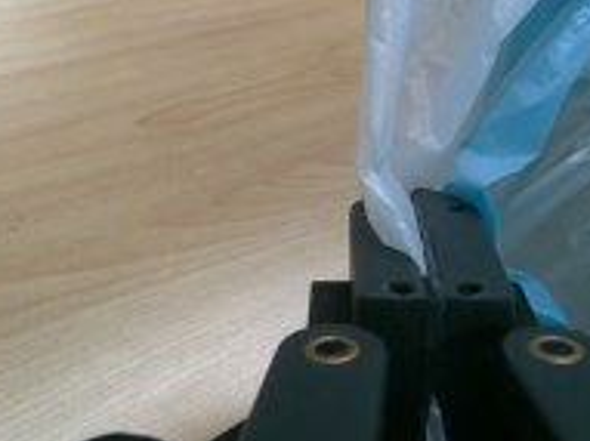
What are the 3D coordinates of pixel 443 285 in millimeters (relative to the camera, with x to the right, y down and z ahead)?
(20, 9, 86)

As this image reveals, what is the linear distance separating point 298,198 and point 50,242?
0.113 m

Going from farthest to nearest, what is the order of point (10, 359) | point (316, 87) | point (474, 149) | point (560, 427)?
point (316, 87) > point (10, 359) > point (474, 149) > point (560, 427)

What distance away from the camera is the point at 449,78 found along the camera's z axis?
11.8 centimetres

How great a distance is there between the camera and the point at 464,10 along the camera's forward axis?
0.119 metres

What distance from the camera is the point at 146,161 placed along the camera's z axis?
0.316 metres

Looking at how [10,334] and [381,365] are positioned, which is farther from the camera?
[10,334]

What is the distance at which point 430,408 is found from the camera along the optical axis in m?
0.088

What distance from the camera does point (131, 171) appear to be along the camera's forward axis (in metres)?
0.310

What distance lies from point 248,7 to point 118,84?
0.354 ft

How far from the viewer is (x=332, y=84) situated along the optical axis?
15.36 inches

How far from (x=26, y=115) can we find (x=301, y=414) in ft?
0.920

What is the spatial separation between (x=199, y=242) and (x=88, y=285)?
0.050 meters

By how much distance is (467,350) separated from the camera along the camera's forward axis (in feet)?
0.278

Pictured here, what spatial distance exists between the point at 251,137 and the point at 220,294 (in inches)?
3.75

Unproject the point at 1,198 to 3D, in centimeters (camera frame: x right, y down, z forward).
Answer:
(-11.6, -0.8, 28.2)

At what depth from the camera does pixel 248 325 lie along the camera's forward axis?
278mm

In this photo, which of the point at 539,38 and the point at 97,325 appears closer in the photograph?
the point at 539,38

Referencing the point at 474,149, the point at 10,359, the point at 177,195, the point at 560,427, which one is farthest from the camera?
the point at 177,195

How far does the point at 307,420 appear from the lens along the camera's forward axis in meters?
0.065

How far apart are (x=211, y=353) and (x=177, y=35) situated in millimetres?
189

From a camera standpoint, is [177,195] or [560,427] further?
[177,195]

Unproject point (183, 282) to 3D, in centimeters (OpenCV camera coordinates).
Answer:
(-4.5, 2.6, 28.3)
